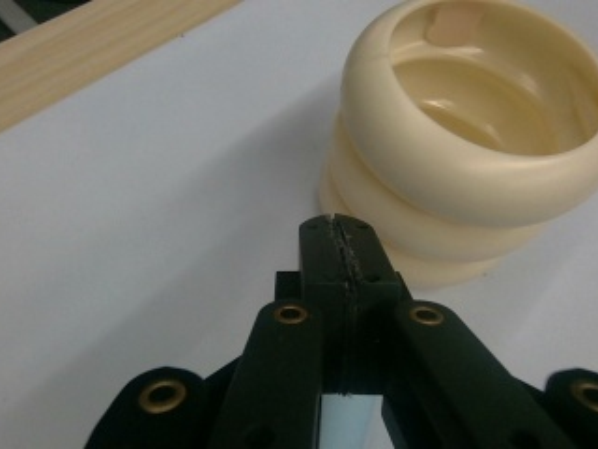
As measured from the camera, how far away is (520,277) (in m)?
0.22

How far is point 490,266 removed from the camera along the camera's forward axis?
0.711 ft

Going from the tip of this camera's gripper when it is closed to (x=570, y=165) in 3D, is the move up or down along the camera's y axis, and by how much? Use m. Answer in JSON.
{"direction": "up", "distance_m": 0.026}

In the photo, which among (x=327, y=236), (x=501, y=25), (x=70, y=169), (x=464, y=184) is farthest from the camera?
(x=70, y=169)

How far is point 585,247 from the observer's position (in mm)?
228

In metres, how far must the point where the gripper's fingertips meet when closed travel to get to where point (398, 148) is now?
0.04

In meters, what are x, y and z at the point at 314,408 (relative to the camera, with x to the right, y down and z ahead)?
(0.002, 0.024, 0.053)

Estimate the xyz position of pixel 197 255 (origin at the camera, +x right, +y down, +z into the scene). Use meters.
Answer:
(-0.052, 0.016, 0.206)

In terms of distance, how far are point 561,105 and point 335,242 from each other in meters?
0.13

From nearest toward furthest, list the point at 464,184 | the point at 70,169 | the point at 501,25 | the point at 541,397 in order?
1. the point at 541,397
2. the point at 464,184
3. the point at 501,25
4. the point at 70,169

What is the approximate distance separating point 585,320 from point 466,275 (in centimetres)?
7.5

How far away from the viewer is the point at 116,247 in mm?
204

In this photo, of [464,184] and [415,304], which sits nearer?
[415,304]

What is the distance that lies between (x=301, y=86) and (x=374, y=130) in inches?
5.59

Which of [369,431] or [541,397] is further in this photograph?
[369,431]

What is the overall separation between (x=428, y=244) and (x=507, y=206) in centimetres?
3.5

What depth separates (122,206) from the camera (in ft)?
0.70

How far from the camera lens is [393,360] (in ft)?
0.24

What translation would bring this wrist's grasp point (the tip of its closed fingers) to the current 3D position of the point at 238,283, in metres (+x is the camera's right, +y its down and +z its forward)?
(-0.039, 0.022, 0.088)

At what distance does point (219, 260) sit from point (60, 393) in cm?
8.9

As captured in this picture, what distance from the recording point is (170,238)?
20.9 cm

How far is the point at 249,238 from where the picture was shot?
8.36 inches

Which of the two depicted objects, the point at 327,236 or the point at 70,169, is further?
the point at 70,169

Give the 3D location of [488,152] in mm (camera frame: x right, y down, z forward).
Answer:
(58, -22, 124)

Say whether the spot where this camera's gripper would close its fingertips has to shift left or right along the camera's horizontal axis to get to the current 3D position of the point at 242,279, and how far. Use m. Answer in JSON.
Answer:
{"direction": "left", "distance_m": 0.037}

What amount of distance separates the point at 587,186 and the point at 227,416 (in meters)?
0.14

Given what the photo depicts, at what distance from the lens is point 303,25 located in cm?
28.9
